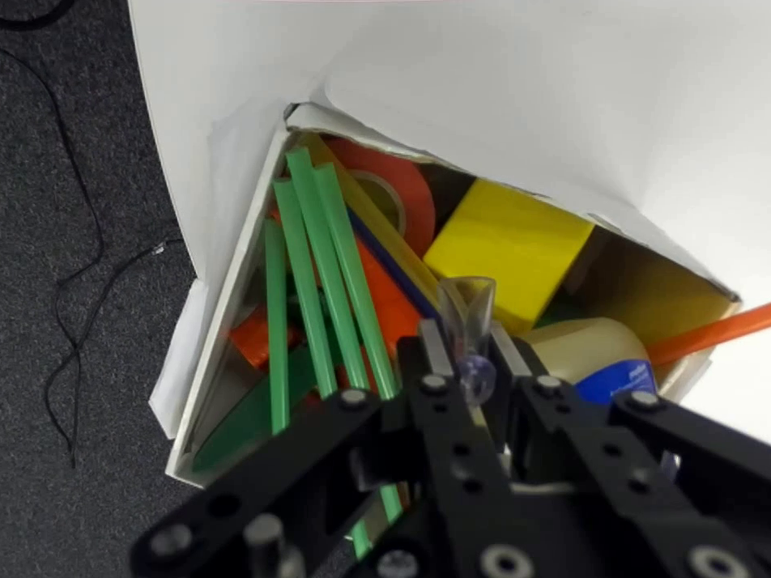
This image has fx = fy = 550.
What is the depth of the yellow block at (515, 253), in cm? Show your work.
Physical size ≈ 5.0 cm
Edge pixels: (453, 212), (560, 284)
Size in pixels = sqrt((560 - 453)^2 + (284 - 212)^2) = 129 px
Depth = focal length * physical size / size in pixels = 550 * 5.0 / 129 = 21.3 cm
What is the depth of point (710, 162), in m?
0.270
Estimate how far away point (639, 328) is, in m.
0.245
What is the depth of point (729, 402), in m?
0.335
